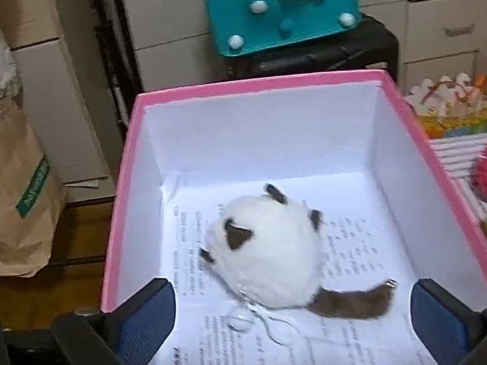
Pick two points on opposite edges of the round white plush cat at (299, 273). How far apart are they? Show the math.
True size ≈ 11.8 cm
Edge pixels: (227, 206), (348, 319)
Size in pixels = √((348 − 227)² + (319 − 206)²) = 166 px
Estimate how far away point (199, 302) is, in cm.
34.8
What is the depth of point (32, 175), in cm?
99.9
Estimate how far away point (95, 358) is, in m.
0.08
